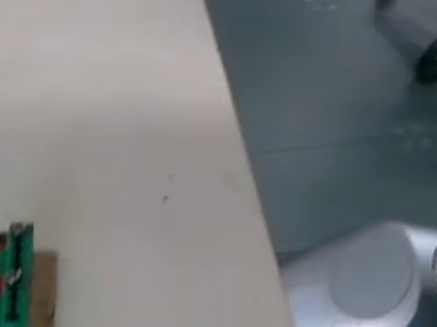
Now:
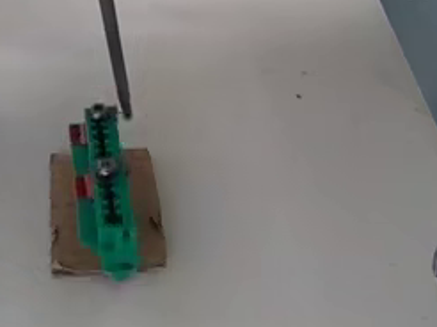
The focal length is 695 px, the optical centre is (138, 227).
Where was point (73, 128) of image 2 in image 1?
[2, 236]
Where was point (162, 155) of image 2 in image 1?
[62, 256]
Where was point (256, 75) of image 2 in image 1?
[134, 181]
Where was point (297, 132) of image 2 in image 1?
[161, 230]
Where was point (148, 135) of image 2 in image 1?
[51, 235]
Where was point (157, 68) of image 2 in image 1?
[59, 176]
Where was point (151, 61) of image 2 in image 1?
[55, 170]
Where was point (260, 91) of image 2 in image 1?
[135, 195]
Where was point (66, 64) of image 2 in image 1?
out of view
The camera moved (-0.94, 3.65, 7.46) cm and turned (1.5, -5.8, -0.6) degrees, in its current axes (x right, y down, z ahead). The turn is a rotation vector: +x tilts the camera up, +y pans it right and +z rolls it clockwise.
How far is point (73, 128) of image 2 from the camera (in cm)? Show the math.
Same point in image 1: (2, 236)
Lens distortion: small
Corrected for the turn = (2, 236) rotated by (-1.5, 5.8, 0.6) degrees = (74, 253)
Disparity in y = 253 - 128 = 125 px
Pixels from centre = 253 - 227 = 26 px
Depth = (focal length × move down - pixels from centre × move ahead) / disparity = (695 × 3.65 - 26 × 7.46) / 125 = (2536.75 - 193.96) / 125 = 2342.79 / 125 = 18.7 cm
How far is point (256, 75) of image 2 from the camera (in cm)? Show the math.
Same point in image 1: (134, 181)
Lens distortion: small
Corrected for the turn = (134, 181) rotated by (-1.5, 5.8, 0.6) degrees = (205, 199)
Disparity in y = 199 - 75 = 124 px
Pixels from centre = 199 - 227 = -28 px
Depth = (focal length × move down - pixels from centre × move ahead) / disparity = (695 × 3.65 - (-28) × 7.46) / 124 = (2536.75 - (-208.88)) / 124 = 2745.63 / 124 = 22.1 cm
